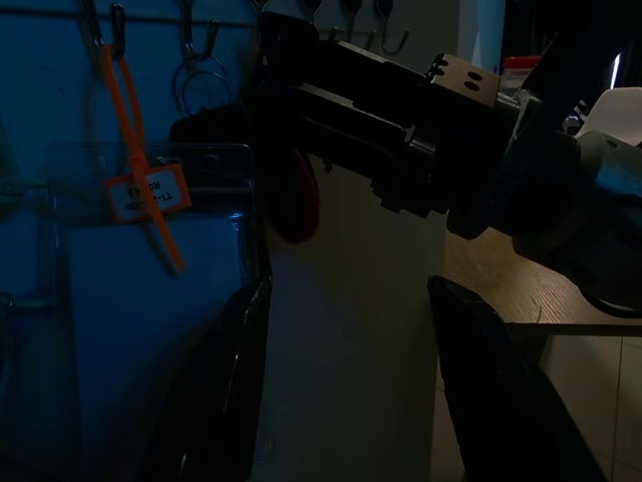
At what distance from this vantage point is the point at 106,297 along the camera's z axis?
9.8cm

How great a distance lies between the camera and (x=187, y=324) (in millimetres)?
103

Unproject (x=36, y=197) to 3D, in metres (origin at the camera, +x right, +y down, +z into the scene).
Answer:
(-0.074, -0.012, 0.102)

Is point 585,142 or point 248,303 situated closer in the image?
point 248,303

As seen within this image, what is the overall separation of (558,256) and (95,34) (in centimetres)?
17.5

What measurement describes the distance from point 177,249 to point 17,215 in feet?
0.135

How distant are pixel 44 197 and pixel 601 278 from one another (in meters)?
0.193

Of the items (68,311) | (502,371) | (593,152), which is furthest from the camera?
(593,152)

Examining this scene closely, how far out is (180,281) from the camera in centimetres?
10.4

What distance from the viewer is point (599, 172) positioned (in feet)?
0.440

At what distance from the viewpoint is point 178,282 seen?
104 millimetres

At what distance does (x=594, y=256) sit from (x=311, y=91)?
0.123m

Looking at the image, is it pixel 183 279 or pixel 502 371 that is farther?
pixel 183 279

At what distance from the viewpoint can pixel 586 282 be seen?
0.161 meters

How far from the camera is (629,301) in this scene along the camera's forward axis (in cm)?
15.8

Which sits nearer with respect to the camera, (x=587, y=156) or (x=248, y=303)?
(x=248, y=303)

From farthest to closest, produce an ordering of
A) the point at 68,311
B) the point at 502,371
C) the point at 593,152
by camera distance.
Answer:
the point at 593,152, the point at 68,311, the point at 502,371

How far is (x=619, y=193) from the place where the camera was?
13.5 cm

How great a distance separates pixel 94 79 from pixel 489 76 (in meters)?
0.125

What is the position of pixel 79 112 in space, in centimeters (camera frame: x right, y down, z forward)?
(-6.7, -3.6, 10.9)

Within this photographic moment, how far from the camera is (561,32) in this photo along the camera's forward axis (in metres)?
0.116

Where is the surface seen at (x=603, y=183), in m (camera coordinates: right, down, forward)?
(0.097, -0.020, 0.134)

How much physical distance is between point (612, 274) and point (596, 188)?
0.041 metres
